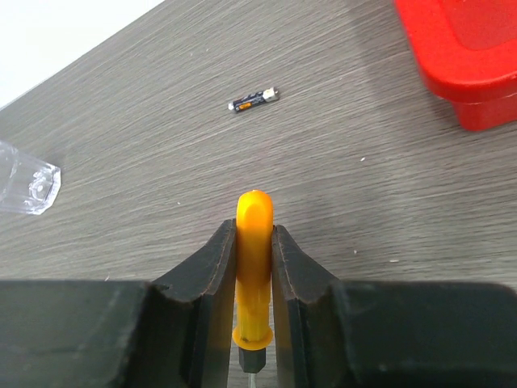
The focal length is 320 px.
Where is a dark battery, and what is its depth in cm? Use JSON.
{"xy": [270, 94], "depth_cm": 24.0}
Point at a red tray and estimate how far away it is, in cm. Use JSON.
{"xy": [469, 34], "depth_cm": 18.3}
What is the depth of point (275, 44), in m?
0.262
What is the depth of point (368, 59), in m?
0.215
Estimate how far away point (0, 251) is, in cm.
41.2
